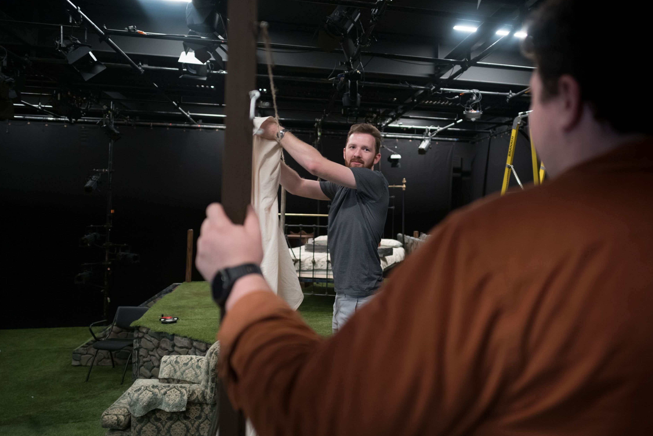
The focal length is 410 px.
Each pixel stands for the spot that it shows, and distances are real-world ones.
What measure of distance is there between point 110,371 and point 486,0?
21.2 feet

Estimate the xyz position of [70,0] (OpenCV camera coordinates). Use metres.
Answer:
(-2.98, -2.53, 4.79)

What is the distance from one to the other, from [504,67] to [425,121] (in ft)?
12.3

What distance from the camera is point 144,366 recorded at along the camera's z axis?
4.84 meters

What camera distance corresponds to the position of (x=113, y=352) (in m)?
5.94

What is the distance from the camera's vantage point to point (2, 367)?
568 centimetres

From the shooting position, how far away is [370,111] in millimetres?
8295

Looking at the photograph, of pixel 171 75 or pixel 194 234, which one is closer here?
pixel 171 75

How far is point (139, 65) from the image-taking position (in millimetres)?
5754

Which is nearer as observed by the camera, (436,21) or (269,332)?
(269,332)

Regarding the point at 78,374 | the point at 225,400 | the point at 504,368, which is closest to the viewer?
the point at 504,368

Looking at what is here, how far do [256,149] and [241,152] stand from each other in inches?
31.5

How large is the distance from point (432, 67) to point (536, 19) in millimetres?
6569

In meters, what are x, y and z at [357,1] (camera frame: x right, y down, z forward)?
(0.29, -1.98, 3.77)

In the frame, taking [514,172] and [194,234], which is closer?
[514,172]

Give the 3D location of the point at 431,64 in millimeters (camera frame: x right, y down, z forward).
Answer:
(1691, -2469, 6612)

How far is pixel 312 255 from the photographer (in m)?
6.37

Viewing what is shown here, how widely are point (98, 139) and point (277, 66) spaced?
4.22 metres

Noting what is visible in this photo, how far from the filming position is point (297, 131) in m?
8.63

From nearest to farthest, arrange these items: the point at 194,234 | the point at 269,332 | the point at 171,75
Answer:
the point at 269,332 → the point at 171,75 → the point at 194,234

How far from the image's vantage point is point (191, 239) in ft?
24.9

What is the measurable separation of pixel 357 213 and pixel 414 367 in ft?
6.06

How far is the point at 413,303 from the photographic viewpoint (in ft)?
1.48
